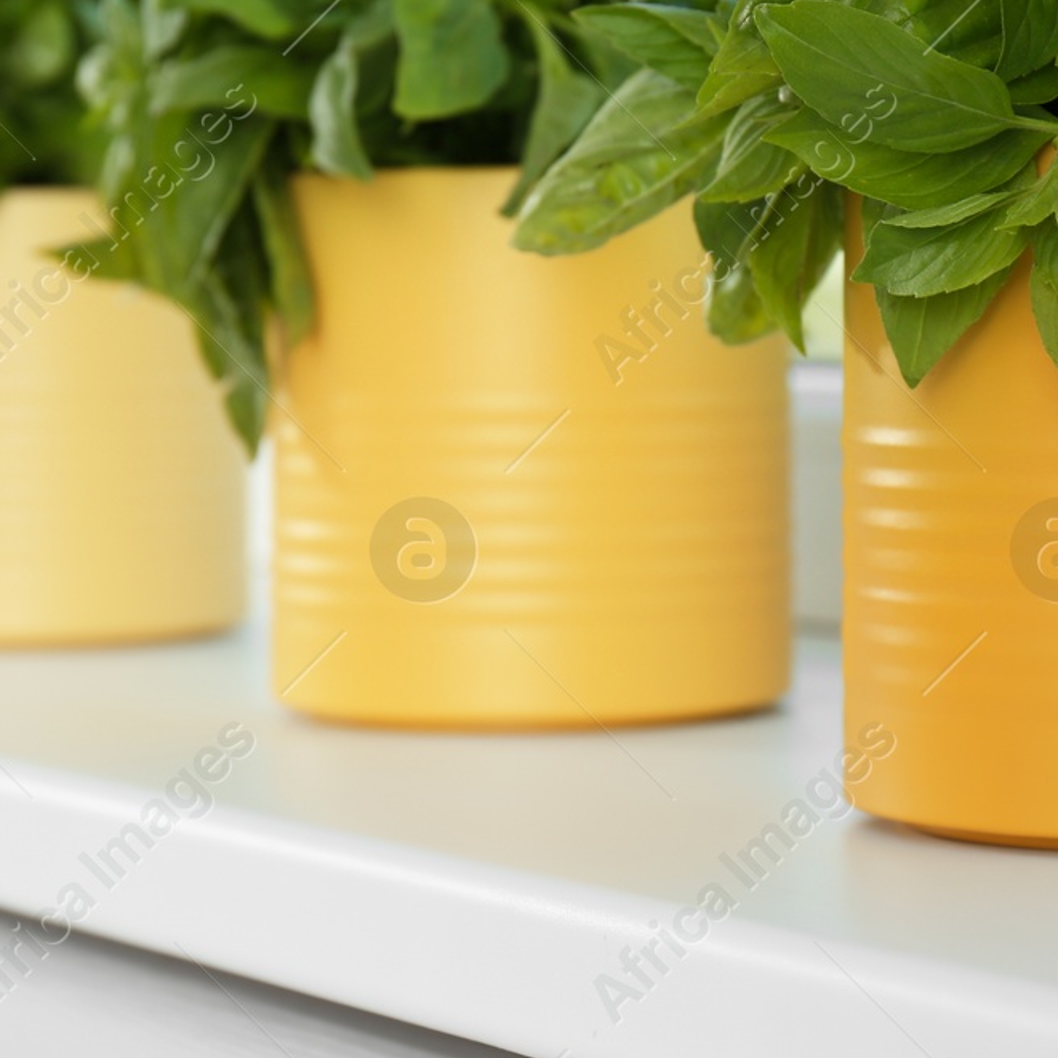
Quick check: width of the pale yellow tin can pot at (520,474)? 4.5 inches
